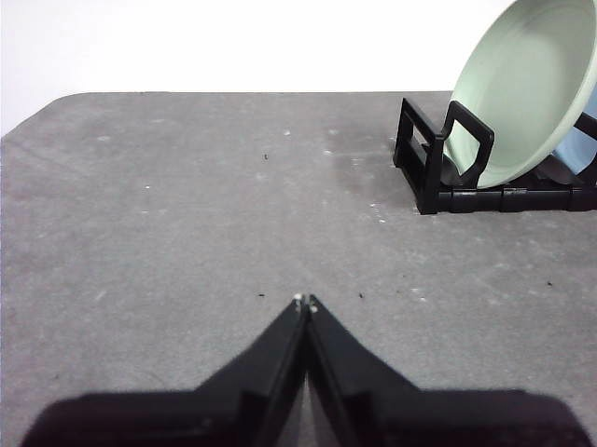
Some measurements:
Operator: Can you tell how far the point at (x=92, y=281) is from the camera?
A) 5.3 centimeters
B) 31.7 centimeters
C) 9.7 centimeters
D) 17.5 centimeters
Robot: B
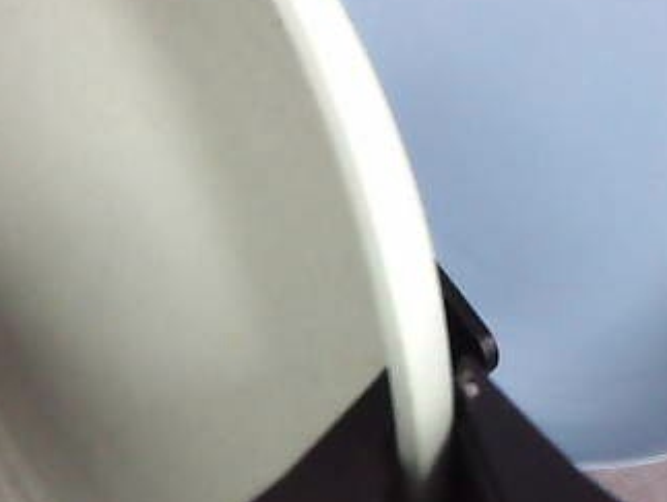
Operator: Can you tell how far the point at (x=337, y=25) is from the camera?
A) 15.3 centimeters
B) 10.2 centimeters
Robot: B
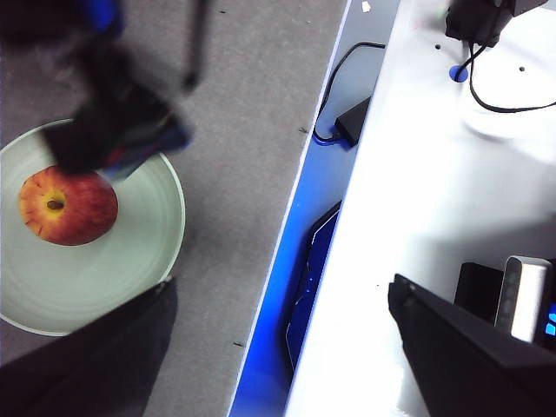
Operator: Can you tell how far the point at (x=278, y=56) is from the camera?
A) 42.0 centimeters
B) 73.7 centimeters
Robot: A
